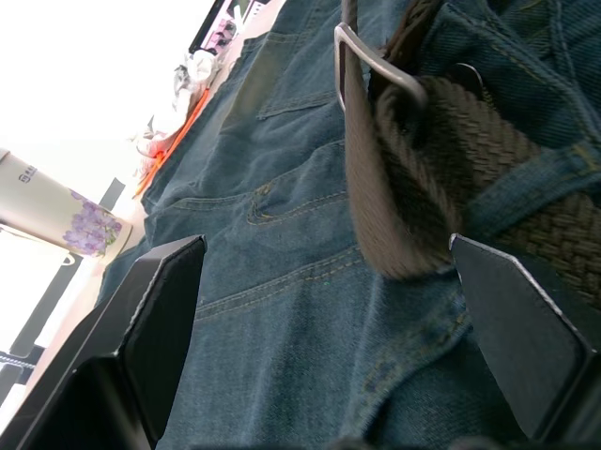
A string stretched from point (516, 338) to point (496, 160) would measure 54 mm.
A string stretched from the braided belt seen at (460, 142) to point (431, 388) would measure 74 mm.
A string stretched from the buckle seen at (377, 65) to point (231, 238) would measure 163 mm.
